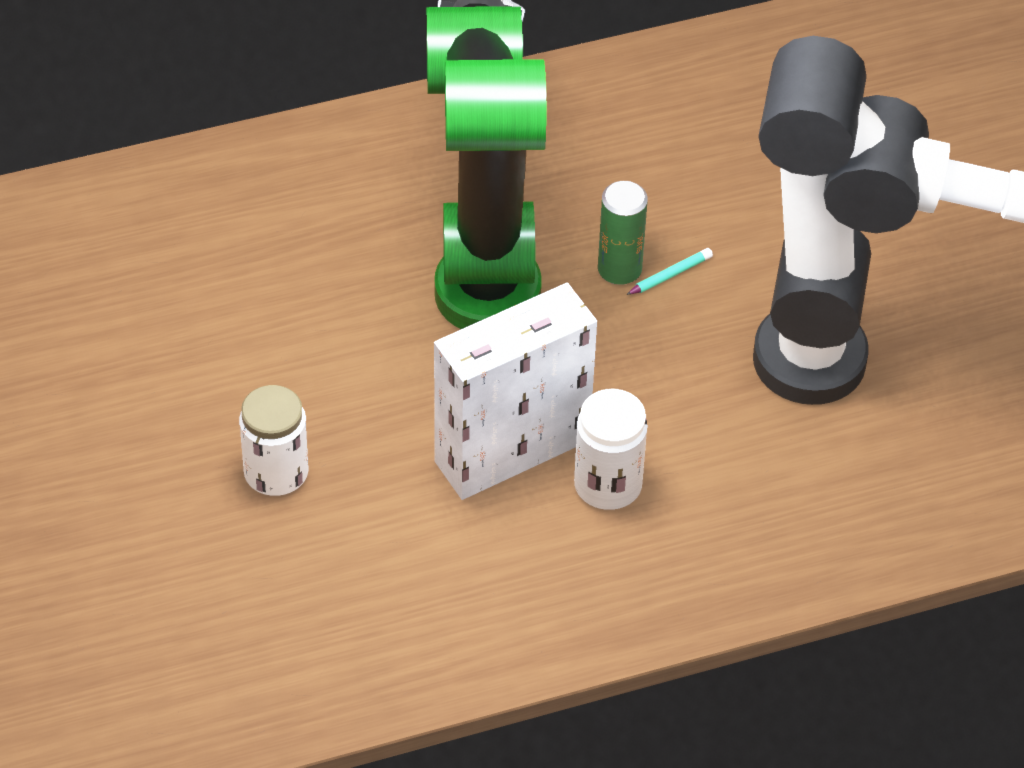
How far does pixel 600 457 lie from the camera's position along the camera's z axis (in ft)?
11.092

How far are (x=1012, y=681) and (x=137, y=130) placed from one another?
1667mm

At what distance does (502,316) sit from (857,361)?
0.460m

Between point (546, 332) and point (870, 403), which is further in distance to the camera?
point (870, 403)

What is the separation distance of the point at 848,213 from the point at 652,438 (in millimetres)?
389

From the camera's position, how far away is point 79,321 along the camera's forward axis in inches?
142.31

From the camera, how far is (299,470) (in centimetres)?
344.4

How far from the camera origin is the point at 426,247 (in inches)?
145.43

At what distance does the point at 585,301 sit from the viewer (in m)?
3.647

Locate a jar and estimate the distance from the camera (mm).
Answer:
(273, 440), 3383 mm

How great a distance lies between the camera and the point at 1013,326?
3.635 m

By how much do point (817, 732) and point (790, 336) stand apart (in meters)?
0.983

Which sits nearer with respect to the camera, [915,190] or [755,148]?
[915,190]

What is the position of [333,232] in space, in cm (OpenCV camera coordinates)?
(-21.5, -18.2, 370.6)

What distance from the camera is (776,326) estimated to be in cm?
347.3

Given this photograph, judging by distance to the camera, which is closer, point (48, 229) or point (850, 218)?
point (850, 218)

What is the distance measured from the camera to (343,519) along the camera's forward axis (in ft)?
11.310

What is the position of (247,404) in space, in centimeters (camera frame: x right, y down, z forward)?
(-29.1, 2.3, 339.2)
